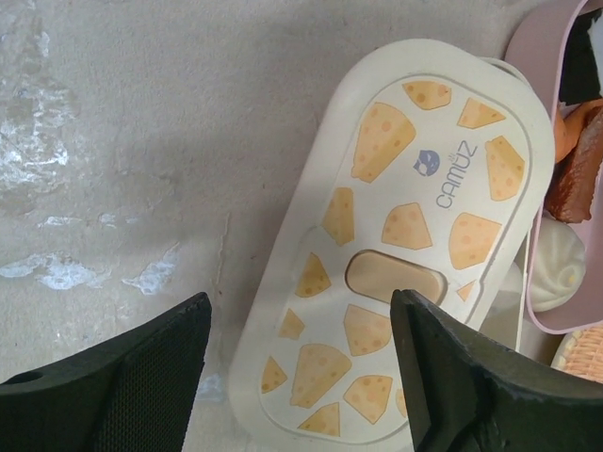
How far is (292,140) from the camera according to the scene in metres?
0.20

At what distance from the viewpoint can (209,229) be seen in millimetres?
196

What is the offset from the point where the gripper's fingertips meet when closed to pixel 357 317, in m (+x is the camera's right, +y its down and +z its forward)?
(0.022, 0.014, 0.024)

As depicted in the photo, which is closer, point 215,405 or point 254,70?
point 254,70

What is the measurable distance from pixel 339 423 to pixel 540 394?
144 millimetres

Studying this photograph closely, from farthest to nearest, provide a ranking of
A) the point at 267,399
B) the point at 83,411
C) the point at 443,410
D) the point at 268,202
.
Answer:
the point at 268,202 > the point at 267,399 > the point at 443,410 > the point at 83,411

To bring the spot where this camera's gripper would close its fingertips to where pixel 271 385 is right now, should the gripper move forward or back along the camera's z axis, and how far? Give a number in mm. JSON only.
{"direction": "forward", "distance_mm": 28}

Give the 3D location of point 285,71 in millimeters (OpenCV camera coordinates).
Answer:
(-7, -72, 189)

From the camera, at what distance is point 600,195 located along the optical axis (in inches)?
9.85

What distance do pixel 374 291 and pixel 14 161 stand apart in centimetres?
15.4

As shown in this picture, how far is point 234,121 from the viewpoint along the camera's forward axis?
0.616 ft

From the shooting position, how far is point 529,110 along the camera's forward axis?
0.513 feet

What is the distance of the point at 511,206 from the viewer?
0.17 m

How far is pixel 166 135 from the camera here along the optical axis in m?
0.18

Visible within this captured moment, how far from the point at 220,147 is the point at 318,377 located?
11.3 centimetres

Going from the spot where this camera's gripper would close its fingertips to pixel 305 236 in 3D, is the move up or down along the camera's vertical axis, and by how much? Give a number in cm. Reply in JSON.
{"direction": "up", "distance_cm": 2.1}

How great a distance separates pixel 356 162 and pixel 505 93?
0.214 feet

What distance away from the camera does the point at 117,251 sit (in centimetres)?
18.7

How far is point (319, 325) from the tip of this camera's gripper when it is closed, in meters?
0.03

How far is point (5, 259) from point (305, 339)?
0.13 m

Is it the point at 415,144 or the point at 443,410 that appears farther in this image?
the point at 415,144

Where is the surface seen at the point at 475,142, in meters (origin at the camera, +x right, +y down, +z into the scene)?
(0.070, -0.033, 0.158)

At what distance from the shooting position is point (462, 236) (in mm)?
167

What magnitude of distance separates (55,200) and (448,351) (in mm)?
164

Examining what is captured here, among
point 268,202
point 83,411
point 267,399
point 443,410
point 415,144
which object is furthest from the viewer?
point 268,202

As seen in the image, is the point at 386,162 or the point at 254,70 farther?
the point at 254,70

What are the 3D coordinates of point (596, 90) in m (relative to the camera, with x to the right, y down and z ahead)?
(0.152, -0.070, 0.197)
